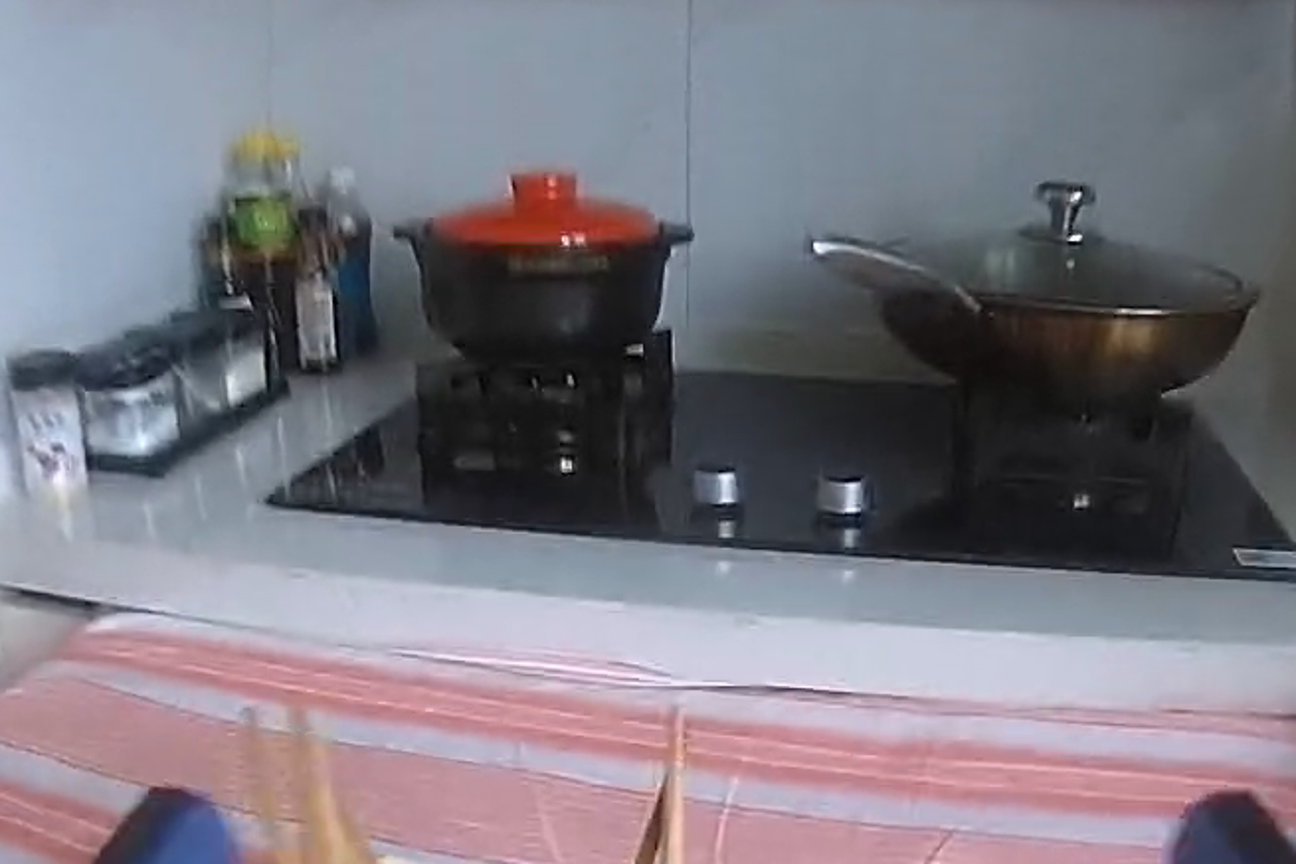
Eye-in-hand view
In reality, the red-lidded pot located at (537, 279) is 0.201 m wide.
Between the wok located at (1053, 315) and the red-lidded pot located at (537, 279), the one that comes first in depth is the wok.
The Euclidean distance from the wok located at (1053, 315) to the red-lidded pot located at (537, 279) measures 0.392 m.
